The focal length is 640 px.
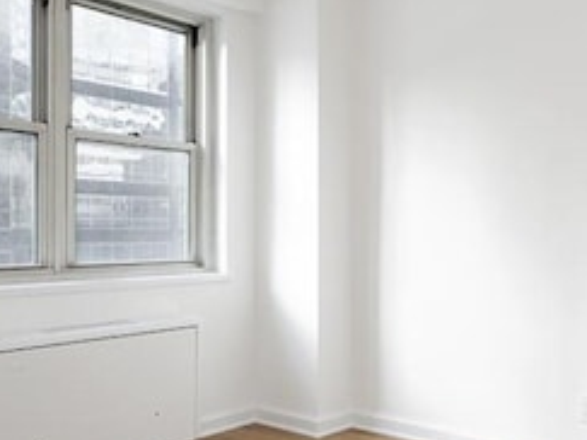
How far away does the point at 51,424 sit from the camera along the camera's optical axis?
3.07 m

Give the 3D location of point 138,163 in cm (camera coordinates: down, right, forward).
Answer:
(-30, -76, 384)

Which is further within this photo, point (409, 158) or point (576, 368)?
point (409, 158)

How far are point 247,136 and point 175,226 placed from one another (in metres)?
0.67

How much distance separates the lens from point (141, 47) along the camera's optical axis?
12.8 ft

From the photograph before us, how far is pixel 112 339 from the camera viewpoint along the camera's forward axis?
3.27 metres

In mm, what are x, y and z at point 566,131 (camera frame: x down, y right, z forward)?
(-417, 1252, 2759)

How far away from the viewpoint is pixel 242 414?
396cm

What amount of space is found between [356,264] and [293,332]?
1.73ft

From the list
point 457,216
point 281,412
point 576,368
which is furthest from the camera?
point 281,412

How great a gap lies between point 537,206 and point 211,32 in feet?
7.25

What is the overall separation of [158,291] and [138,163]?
70 cm

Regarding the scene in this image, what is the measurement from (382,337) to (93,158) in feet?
5.73

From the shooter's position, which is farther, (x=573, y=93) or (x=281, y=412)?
(x=281, y=412)

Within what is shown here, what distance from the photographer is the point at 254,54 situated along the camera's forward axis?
411 cm

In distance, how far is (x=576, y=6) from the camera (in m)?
2.74

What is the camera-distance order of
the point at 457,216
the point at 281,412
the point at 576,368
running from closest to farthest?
the point at 576,368, the point at 457,216, the point at 281,412

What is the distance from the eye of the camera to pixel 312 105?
146 inches

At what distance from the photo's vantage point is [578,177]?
8.87ft

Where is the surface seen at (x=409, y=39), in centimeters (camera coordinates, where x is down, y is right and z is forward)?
(-98, 65, 349)

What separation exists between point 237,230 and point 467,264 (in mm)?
1449

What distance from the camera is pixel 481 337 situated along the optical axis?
3.10 meters

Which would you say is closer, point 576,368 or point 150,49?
point 576,368
